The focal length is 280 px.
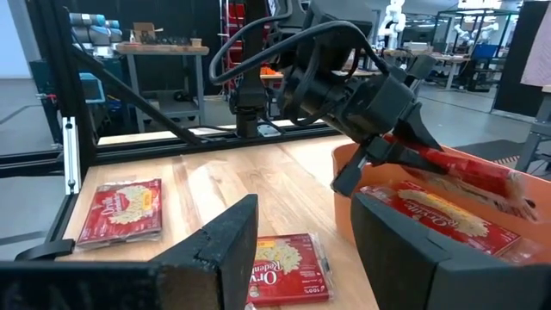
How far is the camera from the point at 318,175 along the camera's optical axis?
0.57m

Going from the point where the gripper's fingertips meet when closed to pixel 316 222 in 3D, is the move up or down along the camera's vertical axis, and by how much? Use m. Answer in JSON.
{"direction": "down", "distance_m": 0.082}

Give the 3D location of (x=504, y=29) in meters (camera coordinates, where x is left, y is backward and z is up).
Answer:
(-3.921, -4.796, 2.183)

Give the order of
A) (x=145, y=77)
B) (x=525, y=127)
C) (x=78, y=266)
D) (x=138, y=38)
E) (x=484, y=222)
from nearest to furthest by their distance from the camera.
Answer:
(x=78, y=266) < (x=484, y=222) < (x=138, y=38) < (x=145, y=77) < (x=525, y=127)

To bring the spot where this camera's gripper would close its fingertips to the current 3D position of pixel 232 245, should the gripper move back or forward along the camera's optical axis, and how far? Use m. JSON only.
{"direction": "back", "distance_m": 0.041}

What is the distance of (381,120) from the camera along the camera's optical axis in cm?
26.5

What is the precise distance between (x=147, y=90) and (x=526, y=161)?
11.626ft

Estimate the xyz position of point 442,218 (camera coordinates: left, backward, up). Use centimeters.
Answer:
(-20.3, -34.2, -7.7)

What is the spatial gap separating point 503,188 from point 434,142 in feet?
0.25

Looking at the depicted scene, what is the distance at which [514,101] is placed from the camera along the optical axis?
405.8cm

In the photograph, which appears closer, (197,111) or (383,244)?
(383,244)

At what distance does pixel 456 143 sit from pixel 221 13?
10.865ft

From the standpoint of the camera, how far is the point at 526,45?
3857 millimetres

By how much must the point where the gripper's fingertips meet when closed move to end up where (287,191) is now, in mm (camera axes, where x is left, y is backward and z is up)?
(-8, -398, -46)

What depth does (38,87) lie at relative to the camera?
2.04 metres

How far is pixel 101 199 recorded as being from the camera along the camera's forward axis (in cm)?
43.0

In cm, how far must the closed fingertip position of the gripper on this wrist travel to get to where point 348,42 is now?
20.4

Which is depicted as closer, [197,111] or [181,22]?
[197,111]

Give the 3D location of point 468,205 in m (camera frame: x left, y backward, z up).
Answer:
(-0.249, -0.361, -0.065)

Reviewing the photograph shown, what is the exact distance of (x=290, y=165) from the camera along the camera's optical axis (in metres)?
0.61

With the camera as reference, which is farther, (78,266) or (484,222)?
(484,222)

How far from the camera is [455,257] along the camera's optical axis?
0.06 meters

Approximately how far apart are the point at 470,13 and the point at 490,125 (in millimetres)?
2318

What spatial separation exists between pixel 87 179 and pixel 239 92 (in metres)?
0.35

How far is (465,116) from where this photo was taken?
4.13 m

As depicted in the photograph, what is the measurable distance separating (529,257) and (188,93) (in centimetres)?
307.9

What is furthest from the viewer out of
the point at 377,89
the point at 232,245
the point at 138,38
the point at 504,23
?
the point at 504,23
